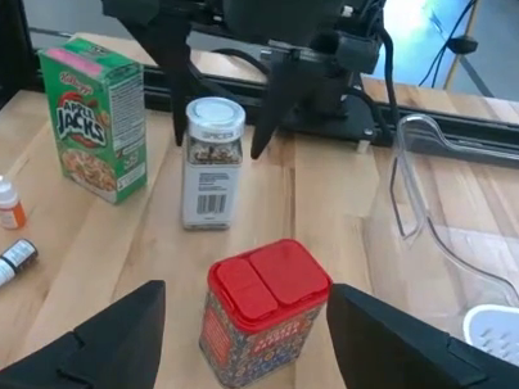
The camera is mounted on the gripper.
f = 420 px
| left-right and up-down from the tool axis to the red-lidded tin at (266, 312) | right by 1.6 cm; down by 6.5 cm |
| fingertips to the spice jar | 21.8 cm |
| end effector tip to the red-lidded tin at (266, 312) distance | 11.5 cm |
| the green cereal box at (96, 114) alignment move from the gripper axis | left by 10.3 cm; up by 2.3 cm |
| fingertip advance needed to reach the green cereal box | 23.5 cm |
